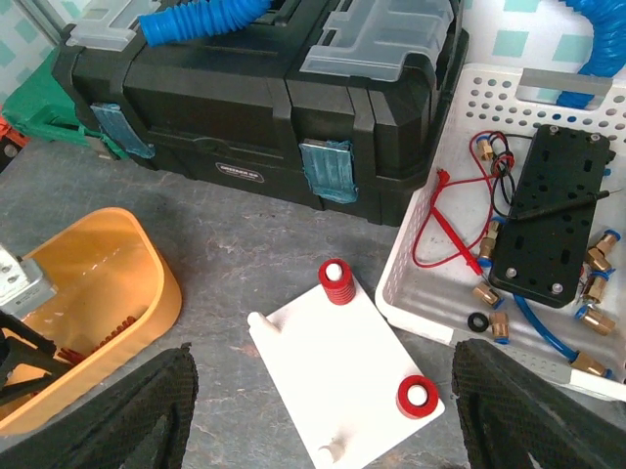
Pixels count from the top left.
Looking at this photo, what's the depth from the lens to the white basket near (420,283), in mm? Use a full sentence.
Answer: In this image, the depth of the white basket near (420,283) is roughly 386 mm.
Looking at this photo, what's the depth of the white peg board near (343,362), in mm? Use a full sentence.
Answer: In this image, the depth of the white peg board near (343,362) is roughly 352 mm.
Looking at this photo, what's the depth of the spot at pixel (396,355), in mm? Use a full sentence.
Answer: In this image, the depth of the spot at pixel (396,355) is roughly 347 mm.
